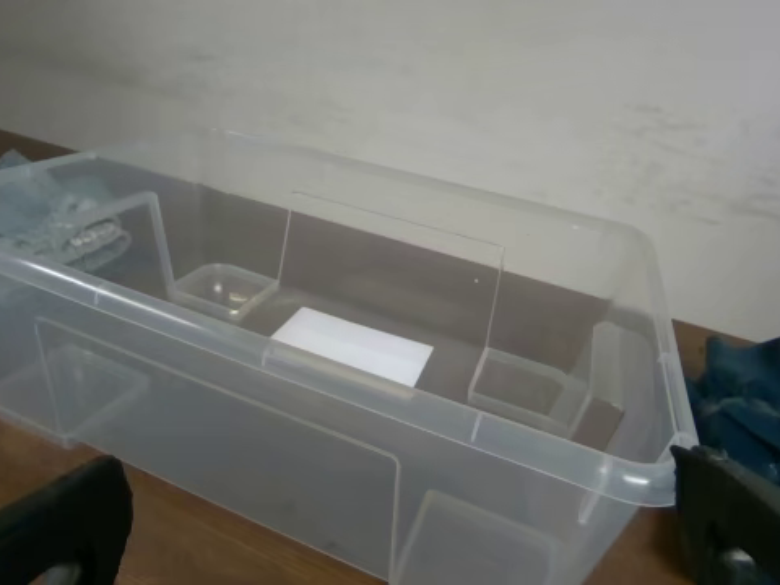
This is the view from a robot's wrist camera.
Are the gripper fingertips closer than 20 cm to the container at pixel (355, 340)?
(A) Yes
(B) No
B
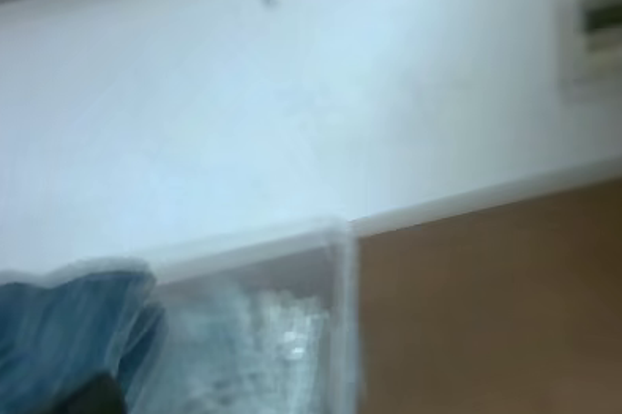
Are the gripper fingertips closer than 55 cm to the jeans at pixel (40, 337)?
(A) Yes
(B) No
A
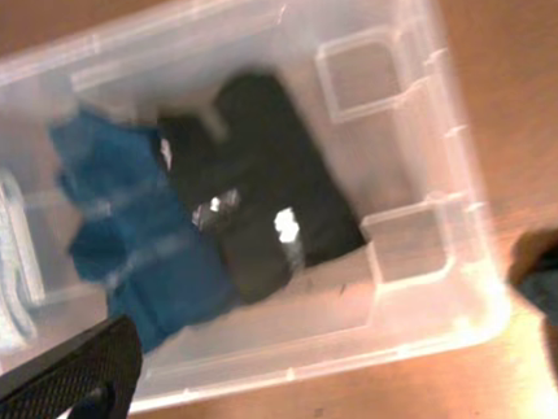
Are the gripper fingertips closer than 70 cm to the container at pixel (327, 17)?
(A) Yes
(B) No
A
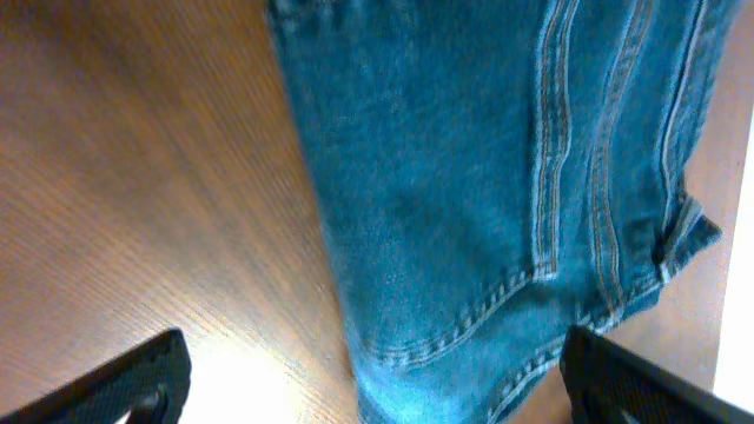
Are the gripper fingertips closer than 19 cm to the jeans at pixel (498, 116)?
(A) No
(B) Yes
B
